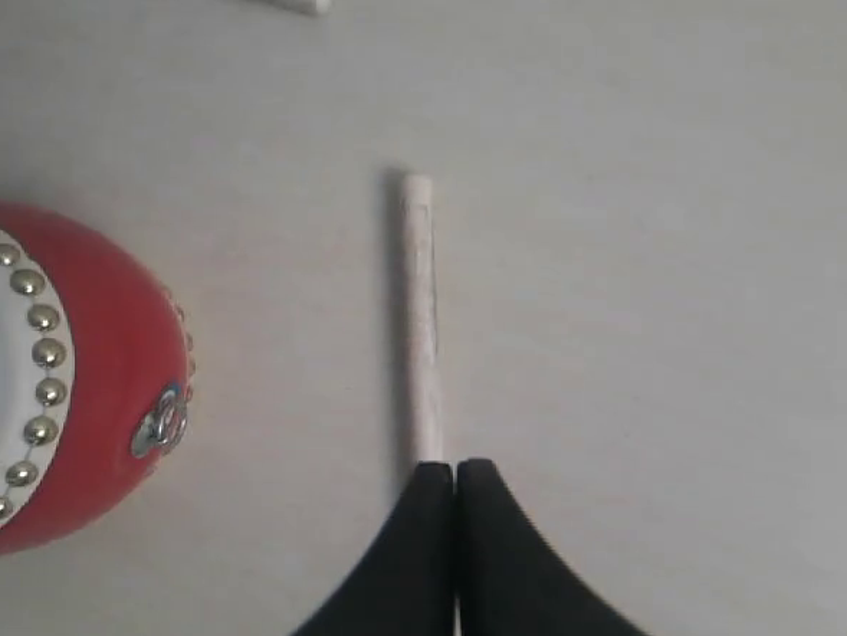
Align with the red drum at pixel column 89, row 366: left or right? left
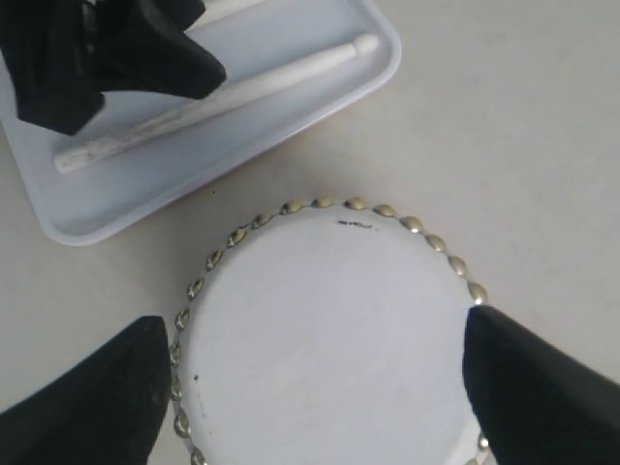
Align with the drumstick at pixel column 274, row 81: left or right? left
